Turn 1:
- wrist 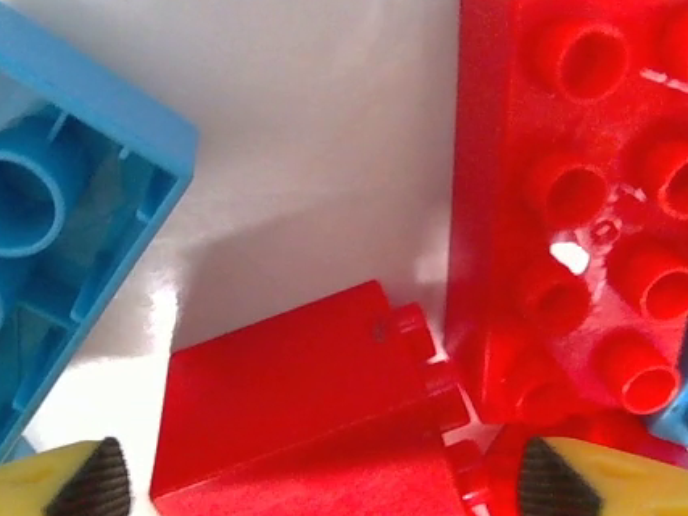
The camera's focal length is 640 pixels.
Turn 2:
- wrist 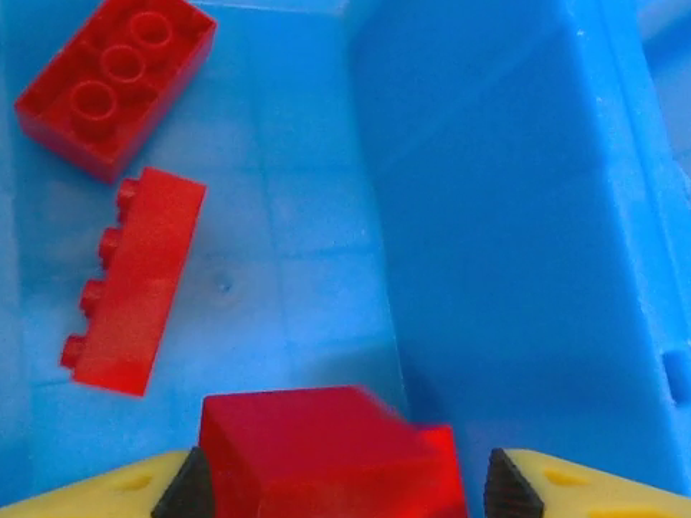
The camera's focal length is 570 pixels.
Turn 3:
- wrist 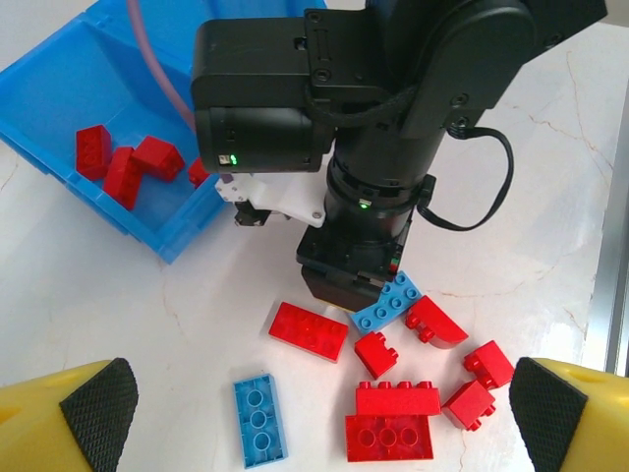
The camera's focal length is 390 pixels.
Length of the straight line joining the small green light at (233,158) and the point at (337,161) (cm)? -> 6.2 cm
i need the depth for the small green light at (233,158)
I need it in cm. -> 18.0 cm
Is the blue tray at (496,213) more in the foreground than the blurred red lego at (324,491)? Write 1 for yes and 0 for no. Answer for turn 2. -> 0
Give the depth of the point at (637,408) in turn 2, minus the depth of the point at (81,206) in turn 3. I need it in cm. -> -31.8 cm
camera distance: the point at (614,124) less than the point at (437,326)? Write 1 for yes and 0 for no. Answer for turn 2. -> 1
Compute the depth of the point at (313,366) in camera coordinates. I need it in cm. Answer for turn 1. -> 9.3 cm
